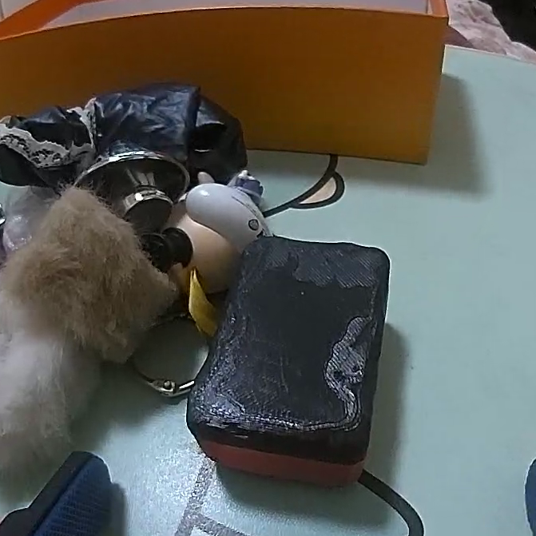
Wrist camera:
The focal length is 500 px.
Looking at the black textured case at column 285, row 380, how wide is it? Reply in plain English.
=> 36 millimeters wide.
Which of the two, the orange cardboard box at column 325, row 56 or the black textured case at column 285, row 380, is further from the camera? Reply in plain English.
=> The orange cardboard box is further.
